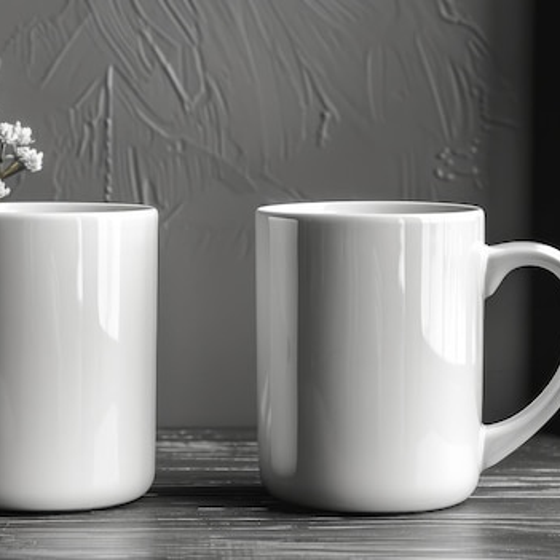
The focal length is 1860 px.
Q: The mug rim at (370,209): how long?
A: 87 mm
